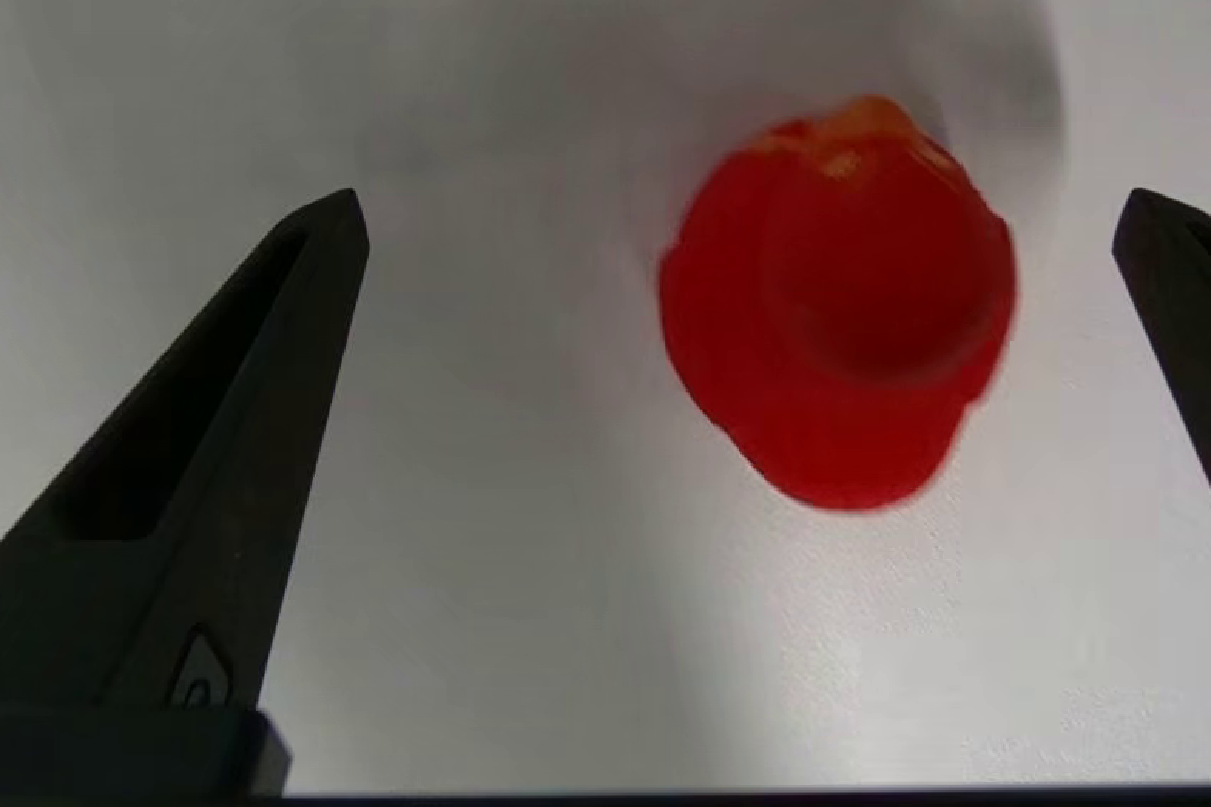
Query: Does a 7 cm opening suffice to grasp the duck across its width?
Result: Yes.
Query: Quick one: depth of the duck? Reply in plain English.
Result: Its depth is about 10.1 cm.
